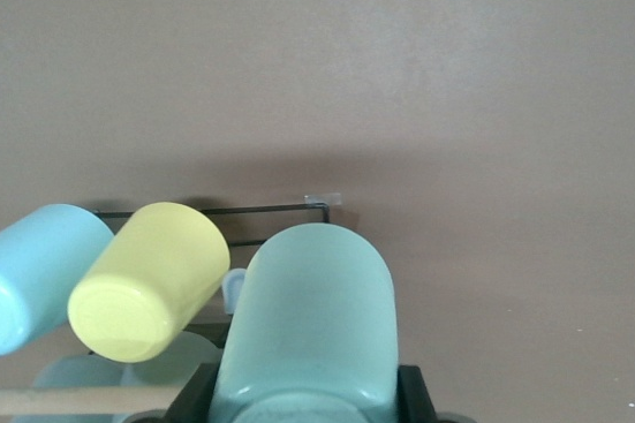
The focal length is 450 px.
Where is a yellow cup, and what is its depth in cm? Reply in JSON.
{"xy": [163, 265], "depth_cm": 24.9}
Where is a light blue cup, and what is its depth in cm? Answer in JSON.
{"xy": [304, 418], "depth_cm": 12.1}
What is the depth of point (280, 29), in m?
0.34
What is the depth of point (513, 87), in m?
0.35
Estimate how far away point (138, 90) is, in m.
0.36
